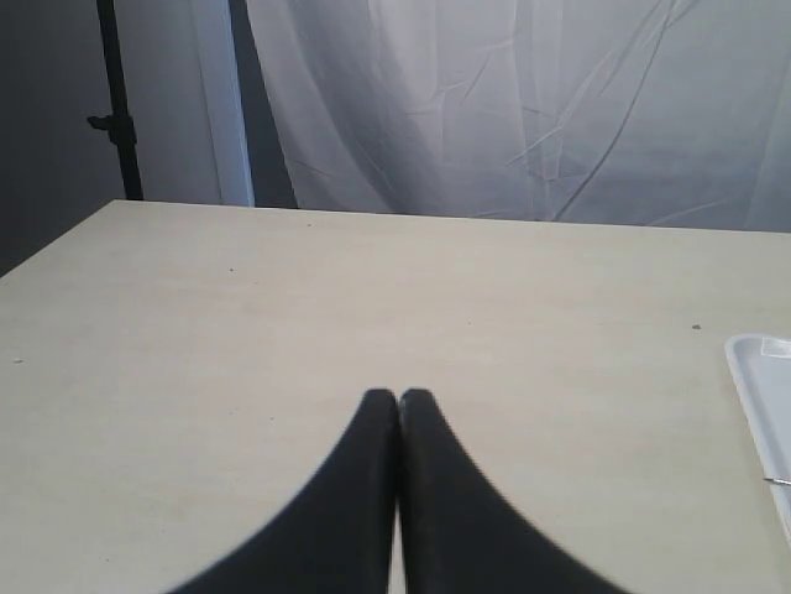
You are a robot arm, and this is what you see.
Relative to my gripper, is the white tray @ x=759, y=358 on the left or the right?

right

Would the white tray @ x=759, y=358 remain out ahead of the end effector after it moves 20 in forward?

No.

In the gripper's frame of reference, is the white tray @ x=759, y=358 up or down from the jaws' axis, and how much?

Down: 6.0 in.

